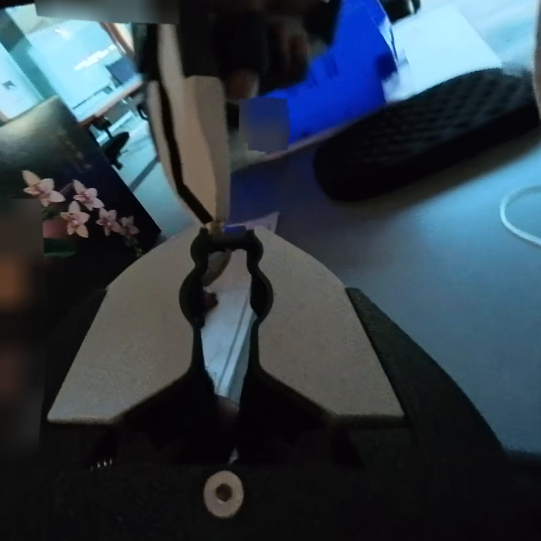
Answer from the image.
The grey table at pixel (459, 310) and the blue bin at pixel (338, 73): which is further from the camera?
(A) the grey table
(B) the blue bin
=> B
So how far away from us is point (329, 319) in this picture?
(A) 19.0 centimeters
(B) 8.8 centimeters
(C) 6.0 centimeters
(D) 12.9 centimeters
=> B
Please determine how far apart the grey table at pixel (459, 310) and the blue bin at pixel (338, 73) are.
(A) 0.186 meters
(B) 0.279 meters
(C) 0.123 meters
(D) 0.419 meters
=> B
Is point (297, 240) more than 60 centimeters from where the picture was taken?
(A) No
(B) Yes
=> A
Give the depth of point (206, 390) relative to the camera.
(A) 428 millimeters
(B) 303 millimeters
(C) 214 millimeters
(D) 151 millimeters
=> C
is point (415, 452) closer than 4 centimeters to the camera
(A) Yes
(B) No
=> B
